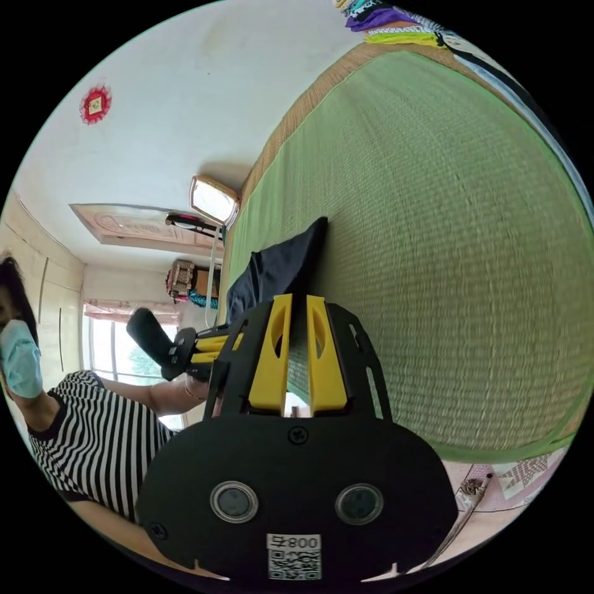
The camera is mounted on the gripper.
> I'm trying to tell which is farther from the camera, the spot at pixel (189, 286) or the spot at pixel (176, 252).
The spot at pixel (189, 286) is more distant.
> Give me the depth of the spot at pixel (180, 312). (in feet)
Approximately 9.1 feet.
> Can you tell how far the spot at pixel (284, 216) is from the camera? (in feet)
Looks like 1.4 feet.
